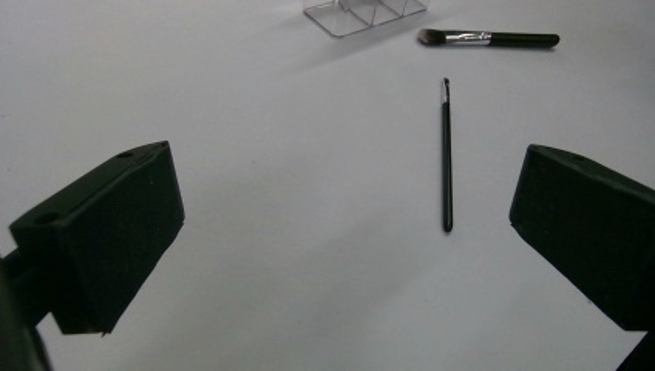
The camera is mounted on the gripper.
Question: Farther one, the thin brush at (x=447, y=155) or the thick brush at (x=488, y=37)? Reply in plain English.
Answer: The thick brush is further away.

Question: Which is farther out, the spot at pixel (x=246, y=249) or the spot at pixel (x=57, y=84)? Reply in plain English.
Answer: It's the spot at pixel (x=57, y=84).

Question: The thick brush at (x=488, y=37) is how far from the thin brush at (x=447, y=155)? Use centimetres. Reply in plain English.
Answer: About 17 cm apart.

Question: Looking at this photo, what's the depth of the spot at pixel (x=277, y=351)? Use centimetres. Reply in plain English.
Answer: Looks like 15 cm.

